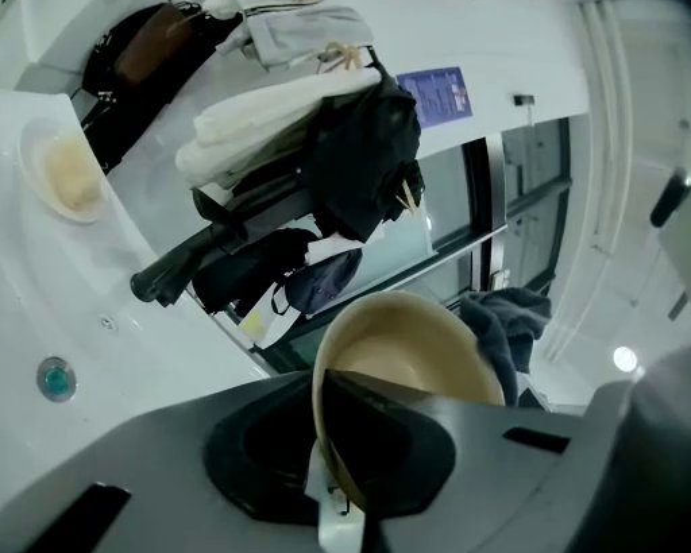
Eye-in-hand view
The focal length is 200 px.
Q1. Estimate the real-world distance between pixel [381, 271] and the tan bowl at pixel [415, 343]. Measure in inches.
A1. Just about 64.2 inches.

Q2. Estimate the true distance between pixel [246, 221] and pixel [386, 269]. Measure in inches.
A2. Approximately 52.9 inches.

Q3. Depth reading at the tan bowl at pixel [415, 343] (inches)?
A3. About 5.6 inches.

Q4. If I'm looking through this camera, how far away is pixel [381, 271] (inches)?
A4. That's 68.9 inches.

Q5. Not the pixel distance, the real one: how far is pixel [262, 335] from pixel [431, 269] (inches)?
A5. That's roughly 58.4 inches.

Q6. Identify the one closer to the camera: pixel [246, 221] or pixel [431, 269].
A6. Pixel [246, 221] is in front.

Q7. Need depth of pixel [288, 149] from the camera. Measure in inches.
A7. 28.0 inches from the camera.

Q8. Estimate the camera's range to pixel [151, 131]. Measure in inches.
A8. 21.3 inches, roughly.

